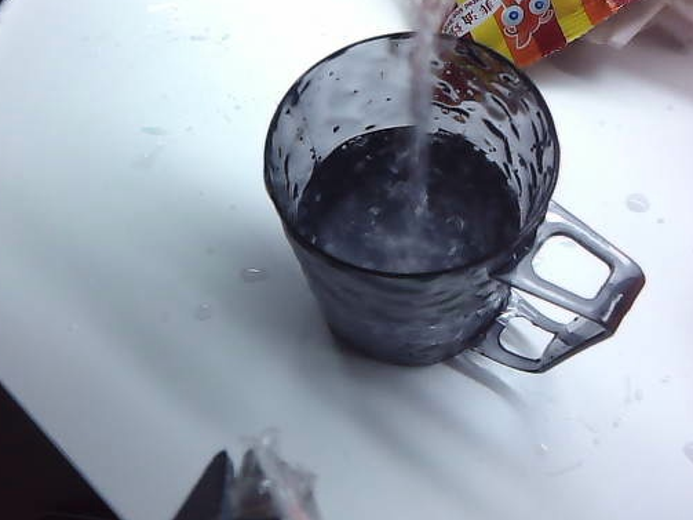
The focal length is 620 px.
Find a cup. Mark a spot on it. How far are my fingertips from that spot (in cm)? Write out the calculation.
Where the fingertips would meet: pixel (237, 454), depth ≈ 9.6 cm
Cup: pixel (396, 315), depth ≈ 18.0 cm
Ahead = object depth − fingertip depth = 18.0 − 9.6 = 8.4 cm
Right of the fingertips ≈ 3.8 cm
Down from the fingertips ≈ -0.7 cm
Distance = √(ahead² + right² + down²) = √(8.4² + 3.8² + (-0.7)²) = 9.2 cm
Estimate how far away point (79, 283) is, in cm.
27.3
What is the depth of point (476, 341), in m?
0.22
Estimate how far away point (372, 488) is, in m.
0.22
